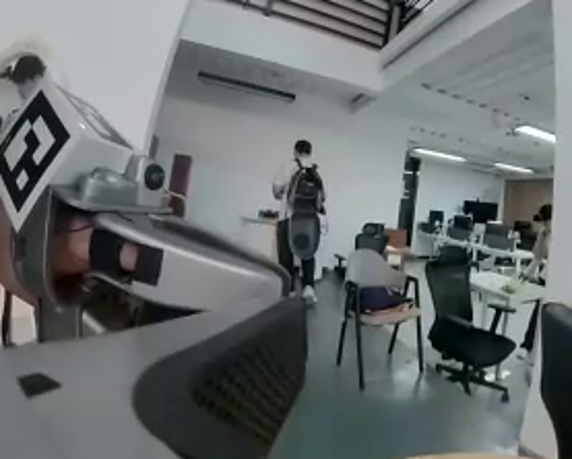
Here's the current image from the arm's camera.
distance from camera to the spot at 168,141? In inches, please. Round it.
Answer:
146 in.
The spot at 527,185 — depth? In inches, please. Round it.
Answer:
133 in.
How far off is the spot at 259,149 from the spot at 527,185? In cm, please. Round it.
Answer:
369 cm.
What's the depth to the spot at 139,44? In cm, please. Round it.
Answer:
141 cm.
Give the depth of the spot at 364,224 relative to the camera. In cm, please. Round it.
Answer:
421 cm.
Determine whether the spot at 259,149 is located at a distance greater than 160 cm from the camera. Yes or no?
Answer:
Yes.
